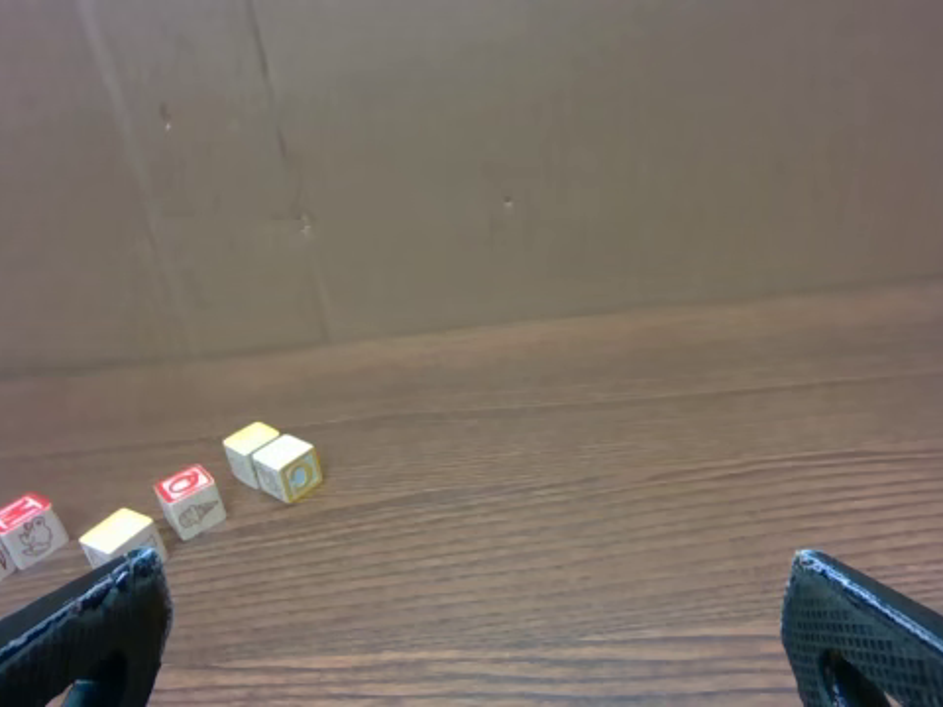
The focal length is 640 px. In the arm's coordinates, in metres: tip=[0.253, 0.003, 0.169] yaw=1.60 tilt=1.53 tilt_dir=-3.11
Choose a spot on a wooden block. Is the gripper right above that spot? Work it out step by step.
Wooden block: at (26, 521)
Where the gripper would land: below the image
Gap right in the image ≈ -0.296 m
Gap up in the image ≈ 0.228 m
Image right, in the arm's axes = (cos(yaw), sin(yaw)) = (cos(1.60), sin(1.60)) = (-0.029, 1.000)
Image up, in the arm's axes = (-sin(yaw), cos(yaw)) = (-1.000, -0.029)
Move = gap right * image right + gap up * image up = -0.296 * (-0.029, 1.000) + 0.228 * (-1.000, -0.029) = (-0.219, -0.303) m
Goal = tip + move = (0.253, 0.003) + (-0.219, -0.303) = (0.034, -0.300) m
Distance to move = sqrt((-0.219)^2 + (-0.303)^2) = 0.374 m
Lined up (within 0.02 m)? 0.374 >= 0.02, so no
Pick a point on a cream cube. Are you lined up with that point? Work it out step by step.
Cream cube: at (287, 462)
Where the gripper would land: below the image
Gap right in the image ≈ -0.140 m
Gap up in the image ≈ 0.263 m
Image right, in the arm's axes = (cos(yaw), sin(yaw)) = (cos(1.60), sin(1.60)) = (-0.029, 1.000)
Image up, in the arm's axes = (-sin(yaw), cos(yaw)) = (-1.000, -0.029)
Move = gap right * image right + gap up * image up = -0.140 * (-0.029, 1.000) + 0.263 * (-1.000, -0.029) = (-0.259, -0.148) m
Goal = tip + move = (0.253, 0.003) + (-0.259, -0.148) = (-0.006, -0.145) m
Distance to move = sqrt((-0.259)^2 + (-0.148)^2) = 0.298 m
Lined up (within 0.02 m)? 0.298 >= 0.02, so no
